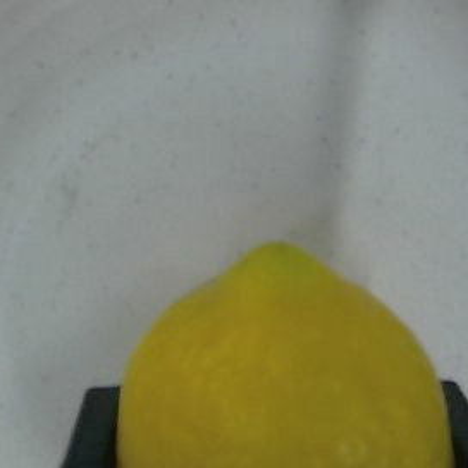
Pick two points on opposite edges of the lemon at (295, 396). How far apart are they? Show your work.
Actual span ≈ 5.3 cm
Opposite edges: (121, 396), (441, 396)
Span in pixels = 441 − 121 = 320 px
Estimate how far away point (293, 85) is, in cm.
15.8
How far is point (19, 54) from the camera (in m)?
0.151
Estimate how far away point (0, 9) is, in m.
0.144
